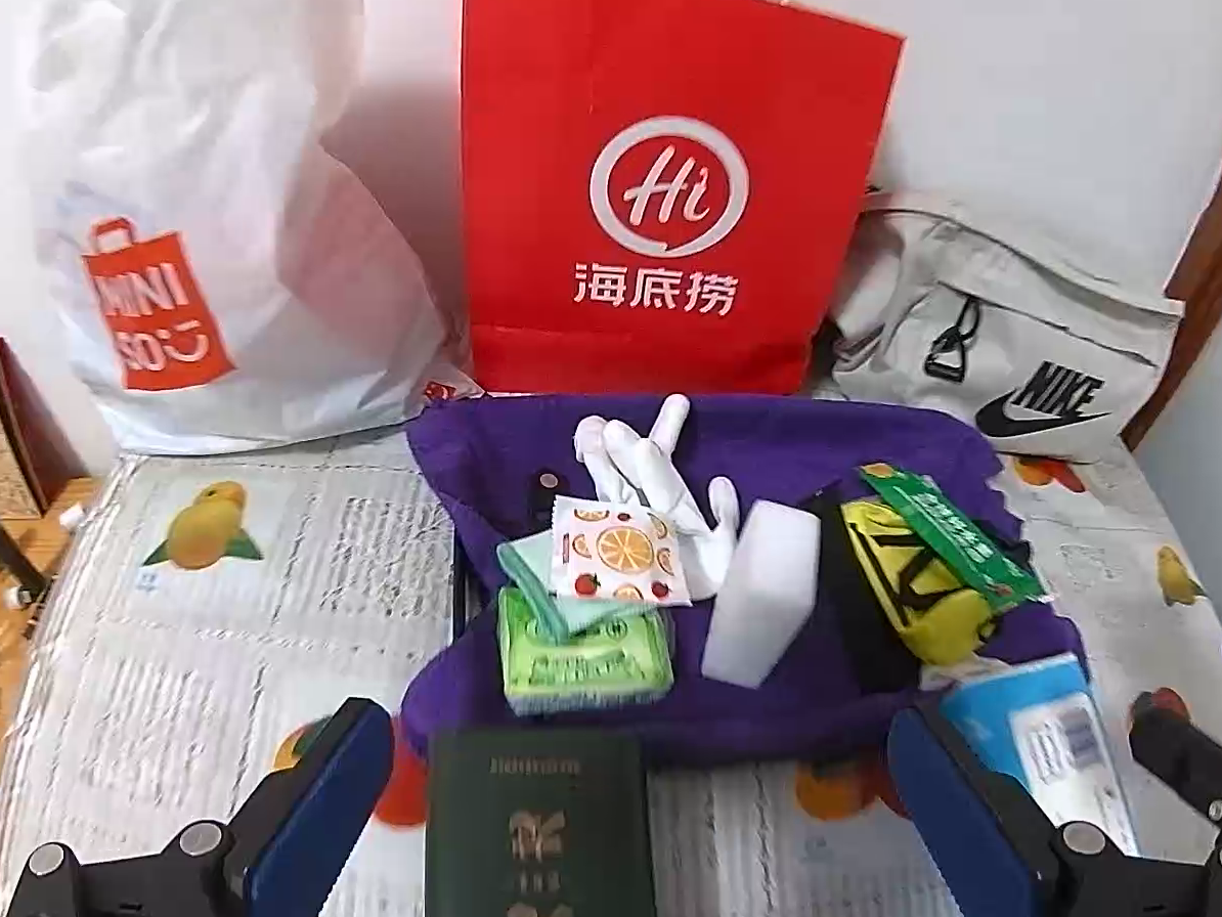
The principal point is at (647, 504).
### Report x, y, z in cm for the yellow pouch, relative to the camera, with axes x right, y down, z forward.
[14.7, 3.6, 31.0]

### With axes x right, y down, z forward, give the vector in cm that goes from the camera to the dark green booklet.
[-3.3, 11.7, 18.2]

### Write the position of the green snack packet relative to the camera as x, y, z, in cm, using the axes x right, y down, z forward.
[17.5, 0.4, 32.8]

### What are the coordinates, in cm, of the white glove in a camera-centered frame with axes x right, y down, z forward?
[0.1, -3.5, 31.7]

